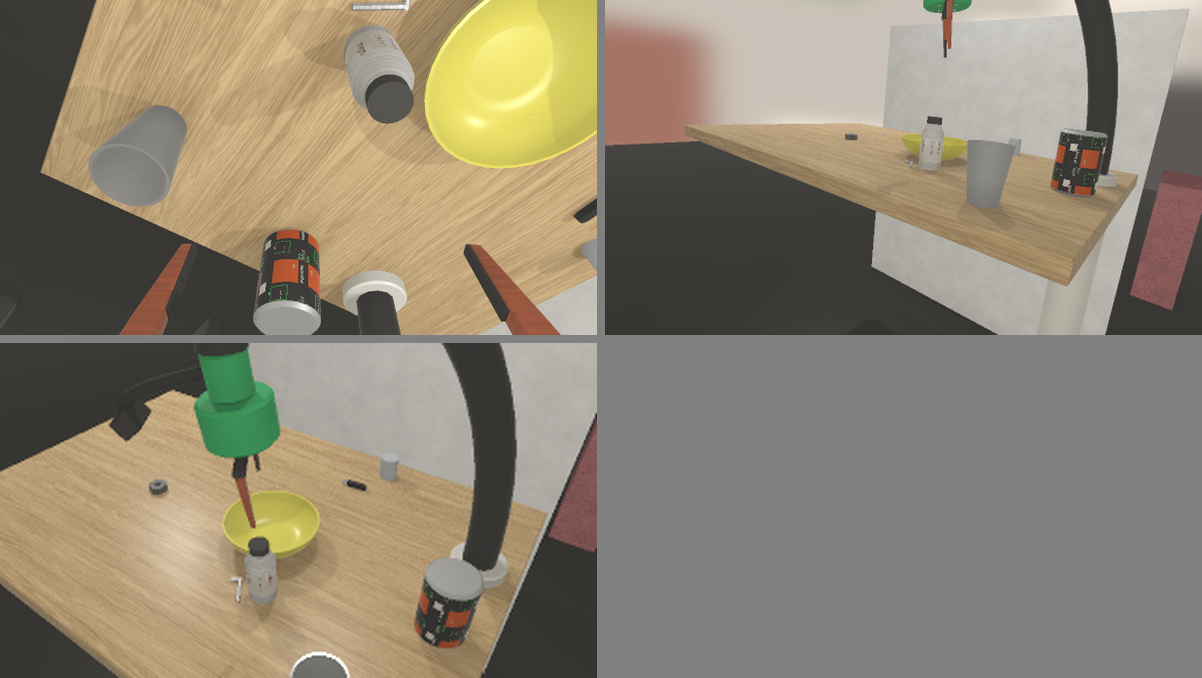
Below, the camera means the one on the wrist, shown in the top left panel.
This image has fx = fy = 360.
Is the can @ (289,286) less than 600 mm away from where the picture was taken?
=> Yes.
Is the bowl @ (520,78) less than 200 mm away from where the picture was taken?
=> No.
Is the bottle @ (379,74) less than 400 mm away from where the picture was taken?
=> Yes.
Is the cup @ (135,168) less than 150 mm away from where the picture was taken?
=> No.
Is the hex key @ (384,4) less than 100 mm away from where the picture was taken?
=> No.
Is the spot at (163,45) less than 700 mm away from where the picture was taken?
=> Yes.
